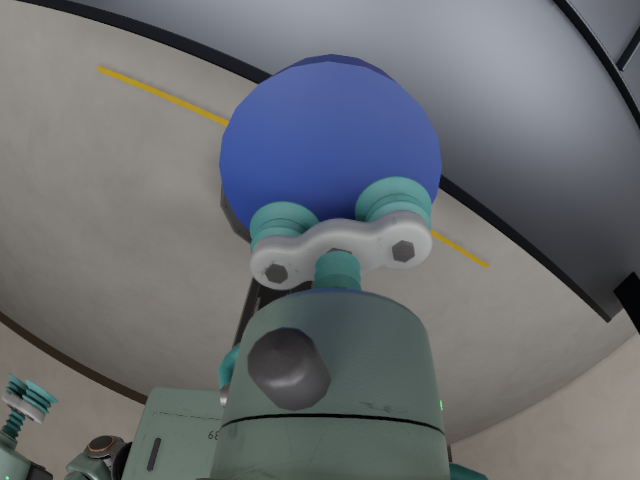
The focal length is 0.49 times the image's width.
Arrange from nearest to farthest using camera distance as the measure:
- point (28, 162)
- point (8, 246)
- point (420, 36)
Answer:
point (420, 36), point (28, 162), point (8, 246)

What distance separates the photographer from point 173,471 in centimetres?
37.6

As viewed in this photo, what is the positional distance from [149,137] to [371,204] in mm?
1574

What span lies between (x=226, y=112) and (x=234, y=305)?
129.2 cm

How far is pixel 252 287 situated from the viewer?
3.297 feet

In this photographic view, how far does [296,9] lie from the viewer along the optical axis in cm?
33.6

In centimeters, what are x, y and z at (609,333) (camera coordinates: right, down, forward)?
(307.0, 99.1, 222.2)

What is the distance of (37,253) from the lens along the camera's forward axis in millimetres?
1933

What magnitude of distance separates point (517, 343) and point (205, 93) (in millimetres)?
2877

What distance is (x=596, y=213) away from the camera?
48.4 cm

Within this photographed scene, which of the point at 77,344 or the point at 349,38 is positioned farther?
the point at 77,344

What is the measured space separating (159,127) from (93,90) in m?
0.451

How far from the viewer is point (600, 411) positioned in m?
2.263

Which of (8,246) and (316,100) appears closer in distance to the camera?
(316,100)

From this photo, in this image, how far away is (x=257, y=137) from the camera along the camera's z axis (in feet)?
0.370

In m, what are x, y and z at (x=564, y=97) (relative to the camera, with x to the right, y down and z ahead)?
(0.395, -0.230, 0.363)

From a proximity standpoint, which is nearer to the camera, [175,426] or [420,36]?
[420,36]

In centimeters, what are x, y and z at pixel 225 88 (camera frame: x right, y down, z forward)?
(-40.6, -65.0, 120.2)

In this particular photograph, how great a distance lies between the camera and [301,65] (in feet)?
0.315

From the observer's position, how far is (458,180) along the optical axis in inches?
18.77

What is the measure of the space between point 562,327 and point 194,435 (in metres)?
2.923

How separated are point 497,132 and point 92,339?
3778mm

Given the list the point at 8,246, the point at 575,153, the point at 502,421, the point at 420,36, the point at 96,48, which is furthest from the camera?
the point at 502,421
